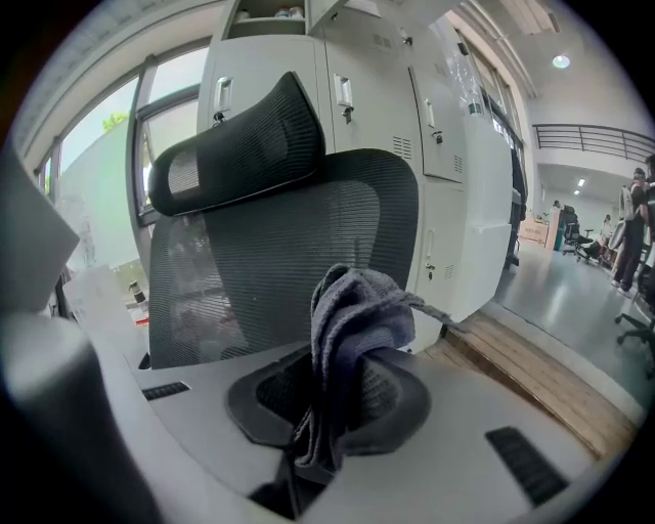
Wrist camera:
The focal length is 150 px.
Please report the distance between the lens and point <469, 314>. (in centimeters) The distance from the camera to point <469, 314> is 73.7 cm.
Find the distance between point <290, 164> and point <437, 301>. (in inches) Between point <290, 164> and point <437, 301>, the distance is 30.3 in.
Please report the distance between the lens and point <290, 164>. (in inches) The depth of point <290, 164> is 6.2 in.
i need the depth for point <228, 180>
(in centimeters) The distance between the lens and point <228, 180> is 18.9 cm.
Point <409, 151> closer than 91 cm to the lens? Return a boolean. True
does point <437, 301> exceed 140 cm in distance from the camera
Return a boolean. False
